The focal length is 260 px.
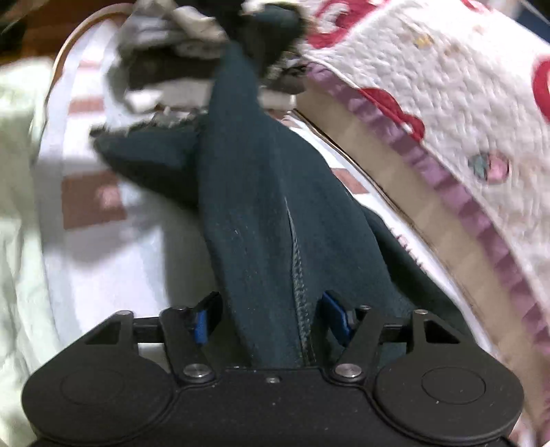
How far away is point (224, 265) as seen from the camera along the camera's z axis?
0.111 meters

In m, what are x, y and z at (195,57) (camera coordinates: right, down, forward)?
(-0.117, -0.265, 0.301)

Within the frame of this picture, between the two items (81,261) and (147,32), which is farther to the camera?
(147,32)

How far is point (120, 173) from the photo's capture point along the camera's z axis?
0.203 meters

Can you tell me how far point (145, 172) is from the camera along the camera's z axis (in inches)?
7.83

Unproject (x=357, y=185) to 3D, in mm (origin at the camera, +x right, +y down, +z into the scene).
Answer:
(152, -92, 450)

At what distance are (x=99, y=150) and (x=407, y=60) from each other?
0.564m

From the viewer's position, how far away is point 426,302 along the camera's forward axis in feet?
0.794

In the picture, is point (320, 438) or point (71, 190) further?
point (71, 190)

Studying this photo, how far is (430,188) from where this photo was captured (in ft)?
1.400

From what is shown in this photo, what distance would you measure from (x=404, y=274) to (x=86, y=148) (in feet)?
1.221

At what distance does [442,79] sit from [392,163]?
8.57 inches

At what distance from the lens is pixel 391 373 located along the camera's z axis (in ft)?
0.170

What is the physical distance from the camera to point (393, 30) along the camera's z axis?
1.270ft

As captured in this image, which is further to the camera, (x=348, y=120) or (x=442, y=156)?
(x=348, y=120)

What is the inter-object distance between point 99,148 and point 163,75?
168mm

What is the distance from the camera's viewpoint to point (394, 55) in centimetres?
40.7
